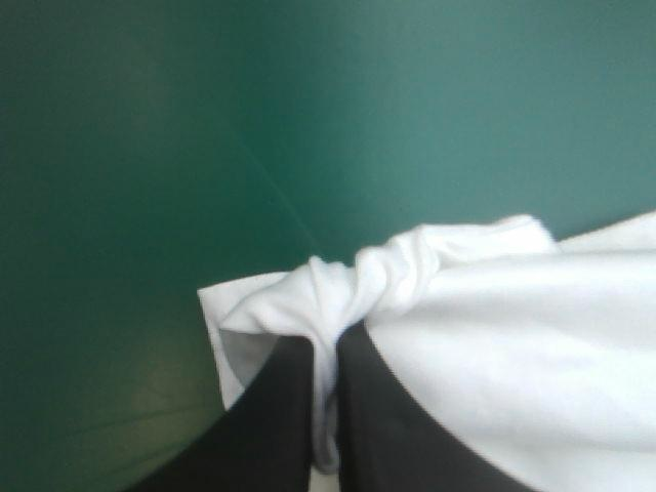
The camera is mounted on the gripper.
Of point column 513, row 437 and point column 487, row 64, the more remote from the camera is point column 487, row 64.
The distance between the camera and point column 39, row 138 comes out to 0.210 meters.
Seen from the camera, point column 100, row 117 lies at a depth of 0.207 meters.
Point column 100, row 117 and point column 426, row 32 sit about 0.134 meters from each other.
As far as I can tell, point column 426, row 32 is 0.194 meters from the camera.
The depth of point column 576, row 31 is 0.186 meters.
